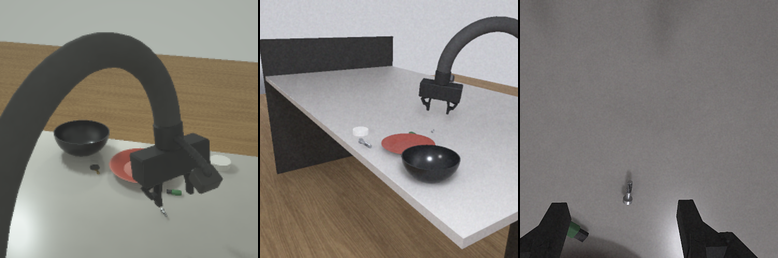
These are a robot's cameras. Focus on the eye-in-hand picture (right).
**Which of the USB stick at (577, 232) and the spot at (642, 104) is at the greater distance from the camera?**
the USB stick at (577, 232)

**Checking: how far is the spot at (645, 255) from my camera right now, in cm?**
24.0 centimeters

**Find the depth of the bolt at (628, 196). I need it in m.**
0.200 meters

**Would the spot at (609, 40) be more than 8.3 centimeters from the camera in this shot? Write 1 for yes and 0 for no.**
1

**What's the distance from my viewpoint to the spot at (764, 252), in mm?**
230 millimeters

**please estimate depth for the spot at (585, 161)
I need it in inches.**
7.7 inches

